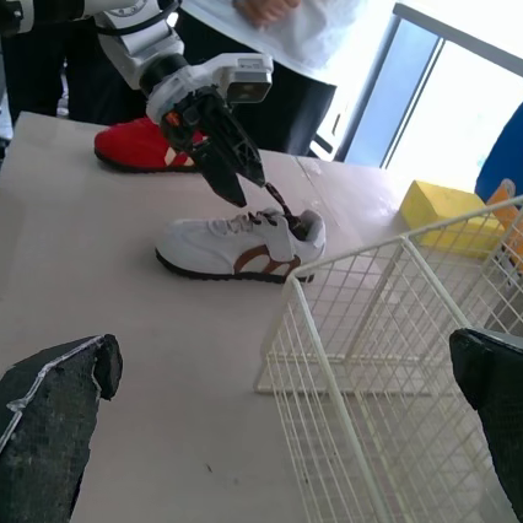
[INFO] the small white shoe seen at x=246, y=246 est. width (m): 0.059
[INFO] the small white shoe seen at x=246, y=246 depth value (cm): 42.9
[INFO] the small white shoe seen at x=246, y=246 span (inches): 6.2
